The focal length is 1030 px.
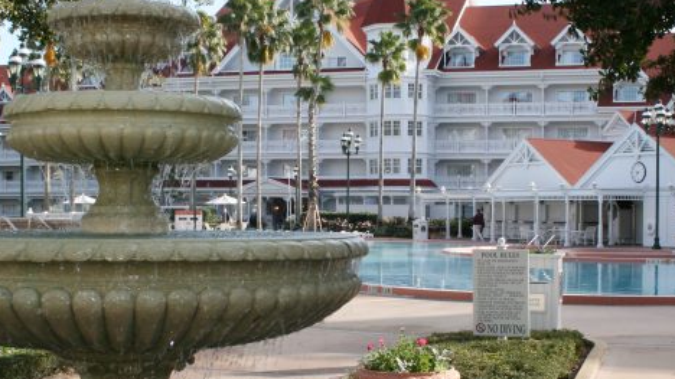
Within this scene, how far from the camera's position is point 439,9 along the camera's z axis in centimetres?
6128

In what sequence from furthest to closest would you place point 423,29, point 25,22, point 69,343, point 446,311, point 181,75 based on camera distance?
point 181,75 → point 423,29 → point 446,311 → point 25,22 → point 69,343

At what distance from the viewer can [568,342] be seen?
14612mm

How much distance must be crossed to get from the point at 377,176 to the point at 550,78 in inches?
531

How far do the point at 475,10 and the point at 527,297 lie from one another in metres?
64.0

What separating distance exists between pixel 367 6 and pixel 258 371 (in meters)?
65.2

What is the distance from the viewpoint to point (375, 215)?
223ft

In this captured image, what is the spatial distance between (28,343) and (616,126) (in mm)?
60393

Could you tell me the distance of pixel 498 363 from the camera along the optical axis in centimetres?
1228

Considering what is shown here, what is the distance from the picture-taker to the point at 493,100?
7201 cm

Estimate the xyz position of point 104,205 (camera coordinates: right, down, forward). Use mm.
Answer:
(-1259, 87, 5632)

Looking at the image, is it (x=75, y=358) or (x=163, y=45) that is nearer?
(x=75, y=358)

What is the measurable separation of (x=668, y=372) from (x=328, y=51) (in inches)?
2380

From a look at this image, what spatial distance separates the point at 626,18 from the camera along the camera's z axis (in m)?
11.7

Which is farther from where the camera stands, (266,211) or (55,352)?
(266,211)

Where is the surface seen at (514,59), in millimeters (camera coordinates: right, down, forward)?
(12163, -8913, 71197)

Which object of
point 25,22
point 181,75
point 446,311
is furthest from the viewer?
point 181,75

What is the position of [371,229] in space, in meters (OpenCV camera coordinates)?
(2.05, 2.45, 62.36)

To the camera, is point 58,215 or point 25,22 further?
point 58,215

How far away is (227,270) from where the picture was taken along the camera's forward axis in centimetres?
435

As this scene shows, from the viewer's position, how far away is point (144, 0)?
554 centimetres

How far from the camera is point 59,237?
4979 mm

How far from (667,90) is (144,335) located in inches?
474
